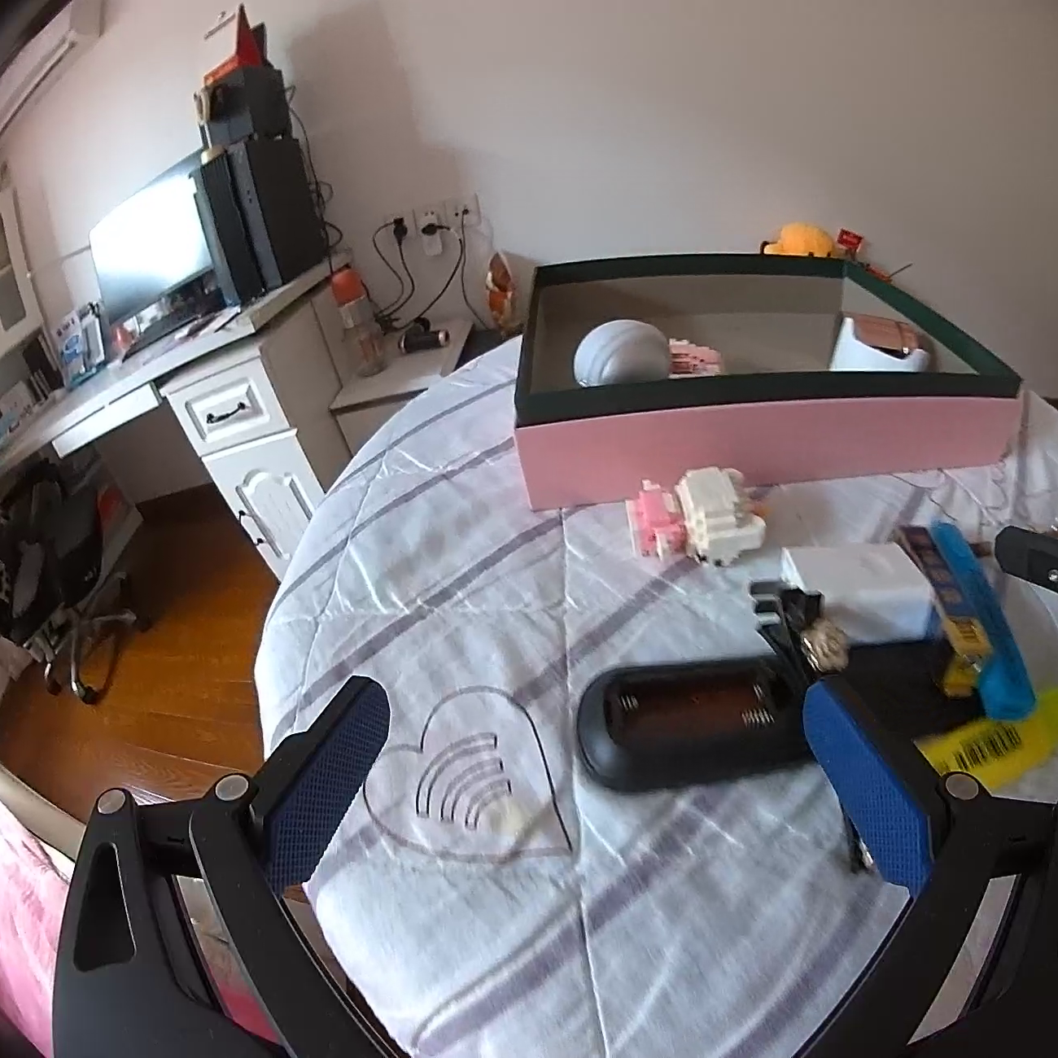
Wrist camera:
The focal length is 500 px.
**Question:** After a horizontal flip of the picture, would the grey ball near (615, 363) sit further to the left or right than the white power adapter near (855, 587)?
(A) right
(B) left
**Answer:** A

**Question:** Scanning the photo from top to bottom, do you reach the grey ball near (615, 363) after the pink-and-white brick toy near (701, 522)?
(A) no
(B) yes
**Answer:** A

